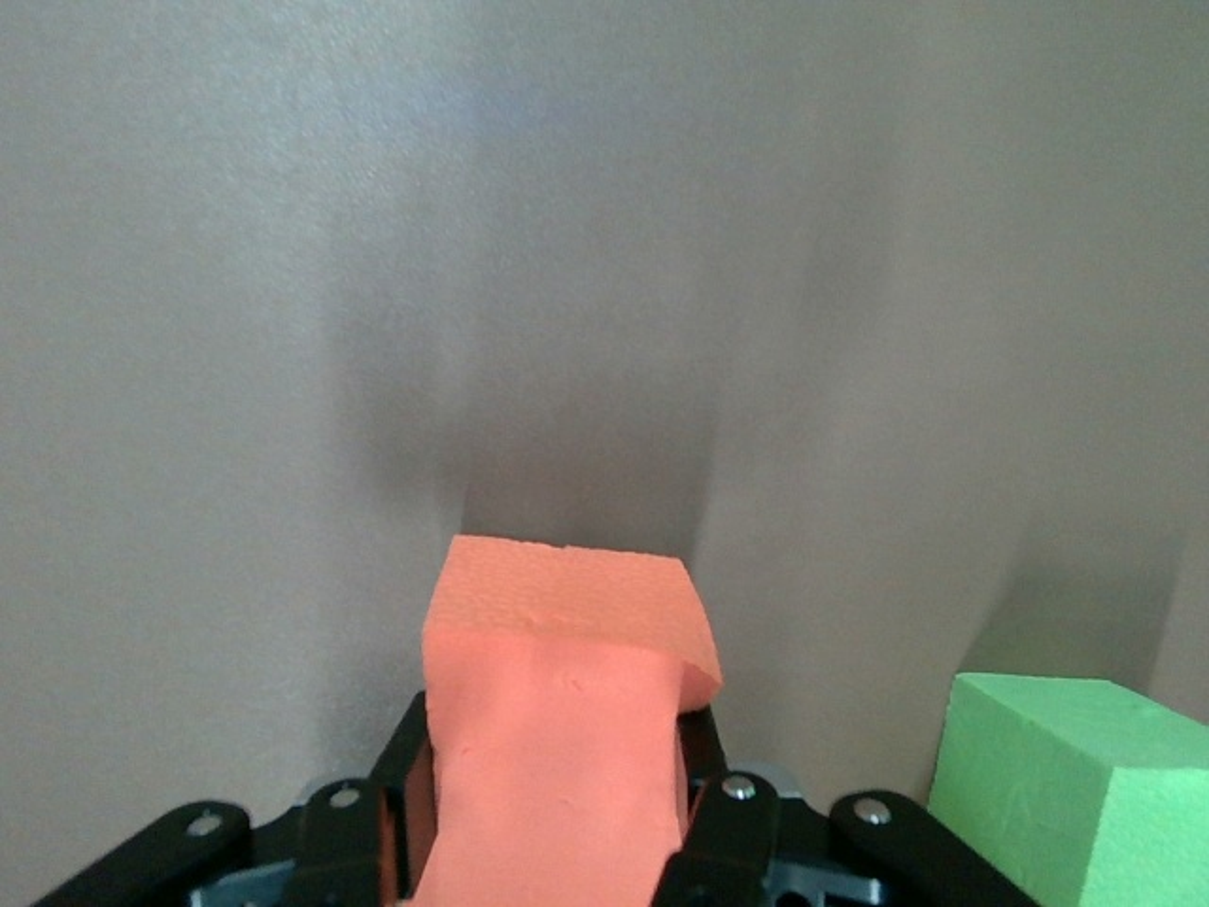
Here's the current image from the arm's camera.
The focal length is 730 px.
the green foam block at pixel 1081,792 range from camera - 18.7 centimeters
